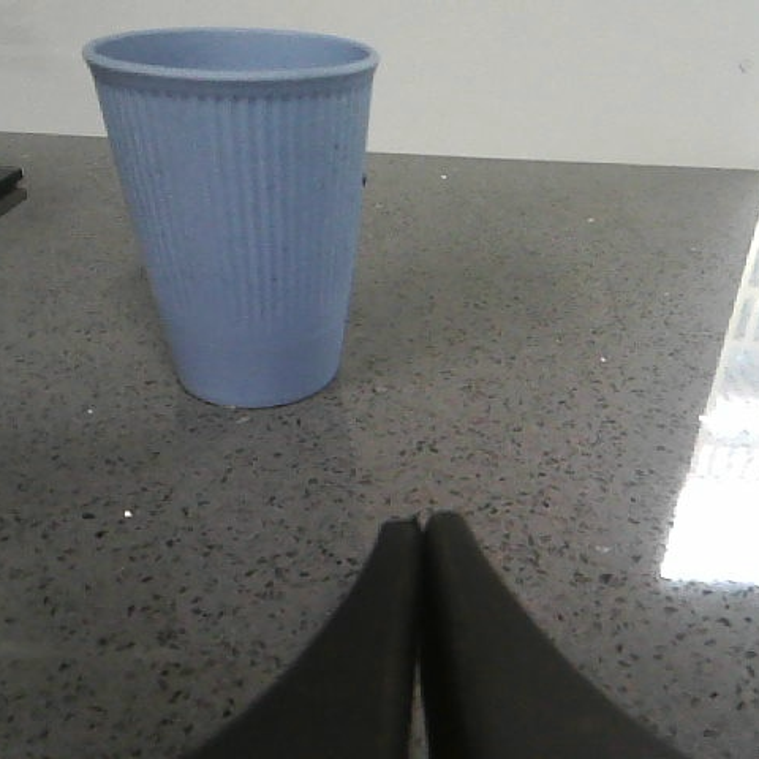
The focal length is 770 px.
Report the horizontal and vertical correction that brings the gripper in line with the light blue ribbed cup at (236, 214). I need it in centimetres.
5.3 left / 3.4 up
Tell me the along-axis distance from the gripper's tips to the light blue ribbed cup at (236, 214). I need it in centimetres.
11.7
